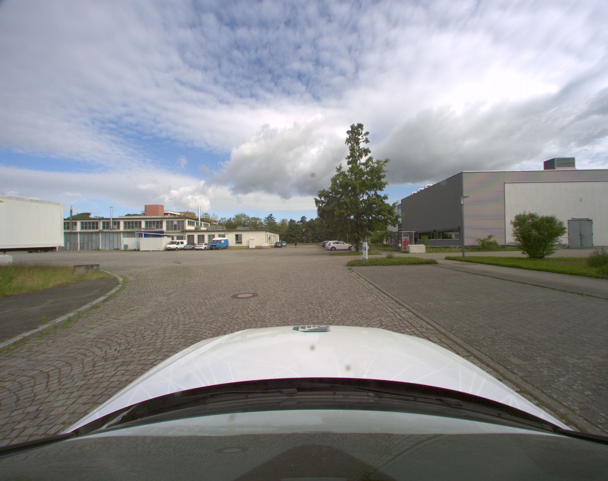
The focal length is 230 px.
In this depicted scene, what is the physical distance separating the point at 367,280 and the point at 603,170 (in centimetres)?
3526

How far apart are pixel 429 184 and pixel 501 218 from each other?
1209 centimetres

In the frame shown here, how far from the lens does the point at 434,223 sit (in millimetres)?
30983

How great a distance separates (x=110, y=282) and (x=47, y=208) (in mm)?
8010

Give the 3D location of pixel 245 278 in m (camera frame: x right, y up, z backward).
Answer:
(-2.67, -1.66, -9.60)

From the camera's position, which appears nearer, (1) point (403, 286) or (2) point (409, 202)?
(1) point (403, 286)

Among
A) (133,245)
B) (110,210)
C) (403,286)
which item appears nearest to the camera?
(403,286)

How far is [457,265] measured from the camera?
11.6 m

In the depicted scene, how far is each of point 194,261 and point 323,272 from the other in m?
13.8

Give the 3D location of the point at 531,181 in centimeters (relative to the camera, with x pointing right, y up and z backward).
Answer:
(2442, 620, -2489)

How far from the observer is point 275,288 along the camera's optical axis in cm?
750

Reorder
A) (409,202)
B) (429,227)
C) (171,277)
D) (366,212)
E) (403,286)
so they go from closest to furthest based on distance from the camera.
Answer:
(403,286)
(171,277)
(366,212)
(429,227)
(409,202)

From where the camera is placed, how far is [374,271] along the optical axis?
10.4m

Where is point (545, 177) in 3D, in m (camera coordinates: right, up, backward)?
(25.91, 6.63, -24.90)

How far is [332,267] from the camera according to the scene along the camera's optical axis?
41.9 ft

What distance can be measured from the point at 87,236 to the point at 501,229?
77559mm

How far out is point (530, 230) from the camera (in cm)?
1313

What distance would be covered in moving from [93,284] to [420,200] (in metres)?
37.1

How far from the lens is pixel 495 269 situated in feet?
33.3

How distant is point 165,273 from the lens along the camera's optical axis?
475 inches

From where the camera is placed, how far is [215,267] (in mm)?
14377

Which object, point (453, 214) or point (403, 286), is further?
point (453, 214)

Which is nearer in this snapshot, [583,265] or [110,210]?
[583,265]
